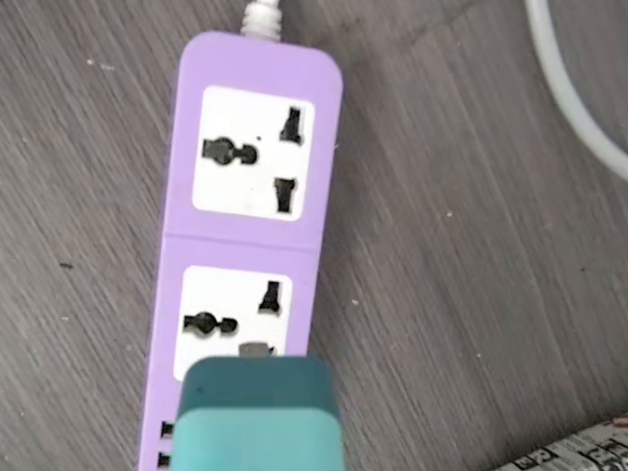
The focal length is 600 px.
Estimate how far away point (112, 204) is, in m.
0.200
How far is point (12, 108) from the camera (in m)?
0.191
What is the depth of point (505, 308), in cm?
23.0
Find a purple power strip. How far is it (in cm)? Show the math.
Location: (257, 92)
Edges: (155, 295), (311, 313)
Size in pixels = sqrt((311 - 155)^2 + (313 - 295)^2) = 157 px
Real size: about 4.7 cm
Distance = focal length * real size / size in pixels = 600 * 4.7 / 157 = 18.0 cm
